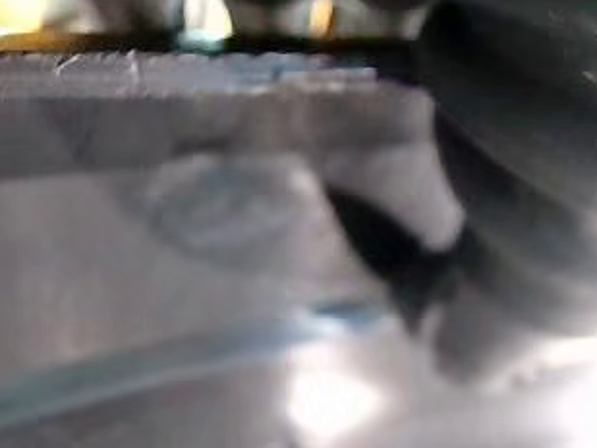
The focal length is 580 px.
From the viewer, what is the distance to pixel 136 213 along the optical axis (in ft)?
0.305

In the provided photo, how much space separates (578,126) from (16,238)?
76mm

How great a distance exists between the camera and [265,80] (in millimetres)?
92

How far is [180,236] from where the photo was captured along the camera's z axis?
0.096m

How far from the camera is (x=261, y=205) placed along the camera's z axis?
9.8 cm

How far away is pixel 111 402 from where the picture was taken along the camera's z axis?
0.095 meters

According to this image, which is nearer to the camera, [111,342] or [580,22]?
[580,22]

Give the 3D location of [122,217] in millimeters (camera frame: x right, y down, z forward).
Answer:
(-27, -1, 93)

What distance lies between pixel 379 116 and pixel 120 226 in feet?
0.148

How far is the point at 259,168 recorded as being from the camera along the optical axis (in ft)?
0.317

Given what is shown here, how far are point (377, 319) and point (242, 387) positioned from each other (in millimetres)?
28

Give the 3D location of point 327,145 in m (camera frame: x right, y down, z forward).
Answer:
(0.005, -0.012, 0.098)

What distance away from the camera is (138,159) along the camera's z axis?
0.091 metres

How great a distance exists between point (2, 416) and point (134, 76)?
57 mm

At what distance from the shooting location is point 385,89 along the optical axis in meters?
0.098

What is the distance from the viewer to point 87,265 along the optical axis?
0.301 ft

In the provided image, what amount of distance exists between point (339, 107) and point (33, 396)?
68 millimetres

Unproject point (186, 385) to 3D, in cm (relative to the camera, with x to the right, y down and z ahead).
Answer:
(-1.9, 2.8, 9.9)

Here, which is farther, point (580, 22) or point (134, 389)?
point (134, 389)

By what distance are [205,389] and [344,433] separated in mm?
35
